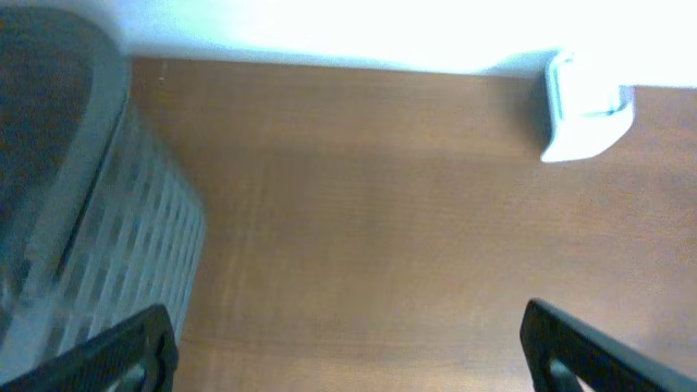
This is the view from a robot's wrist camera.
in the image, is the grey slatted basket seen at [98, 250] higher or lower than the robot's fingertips higher
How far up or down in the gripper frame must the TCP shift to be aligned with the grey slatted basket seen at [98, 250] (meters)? 0.060 m down
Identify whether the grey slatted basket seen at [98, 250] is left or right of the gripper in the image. left
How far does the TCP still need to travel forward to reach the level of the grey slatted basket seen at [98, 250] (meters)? 0.119 m
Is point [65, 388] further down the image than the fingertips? yes
